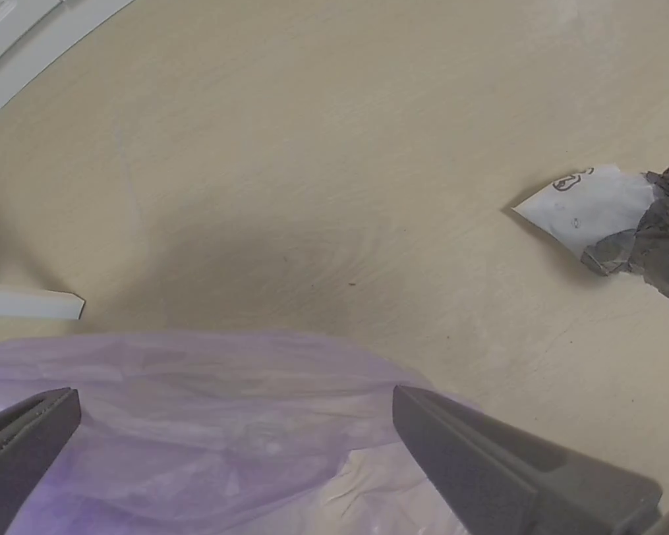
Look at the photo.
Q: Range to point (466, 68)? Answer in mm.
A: 329 millimetres
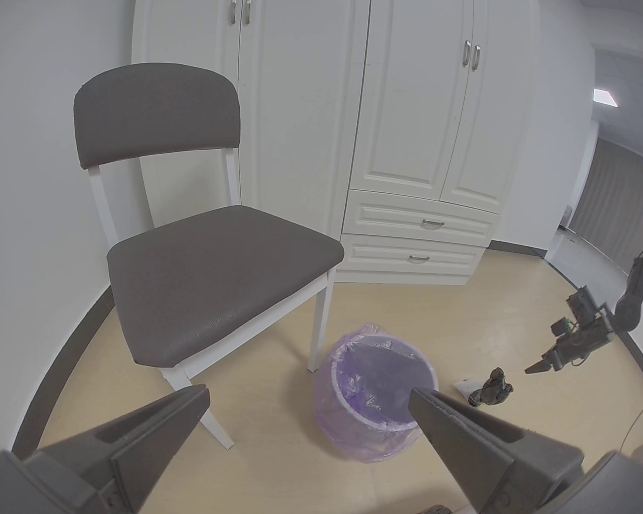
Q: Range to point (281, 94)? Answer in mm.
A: 633 millimetres
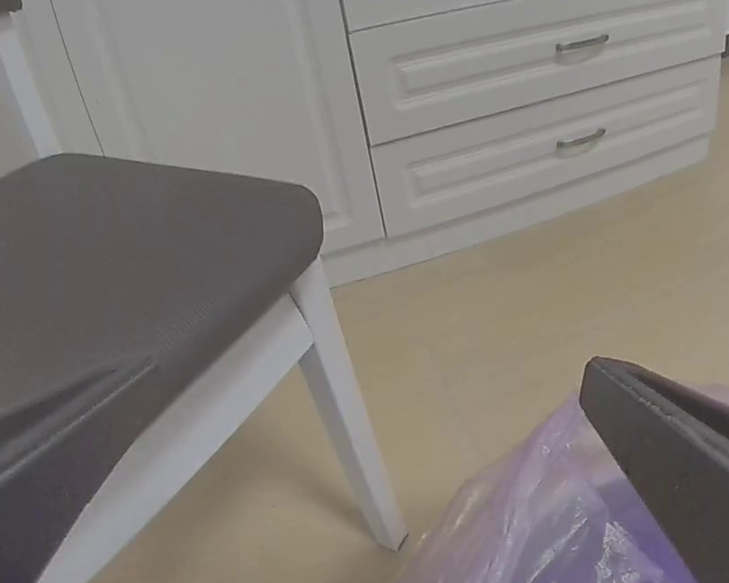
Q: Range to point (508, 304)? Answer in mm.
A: 762 millimetres
